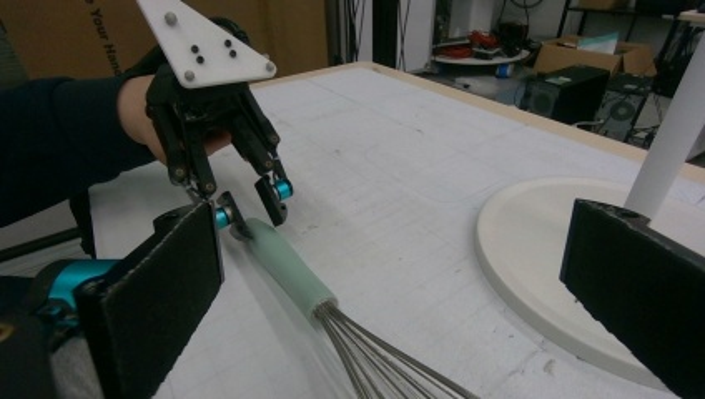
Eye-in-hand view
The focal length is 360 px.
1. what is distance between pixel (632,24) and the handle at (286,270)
Around 343.3 cm, point to point.
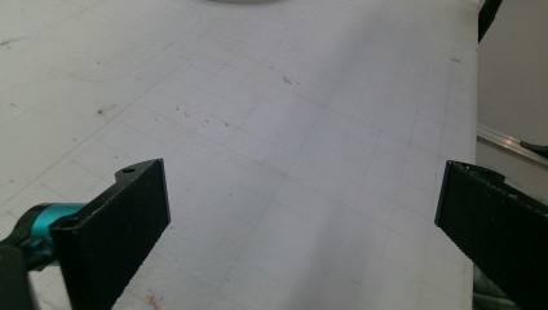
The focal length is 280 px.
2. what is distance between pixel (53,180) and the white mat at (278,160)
Around 13.6 cm, point to point.
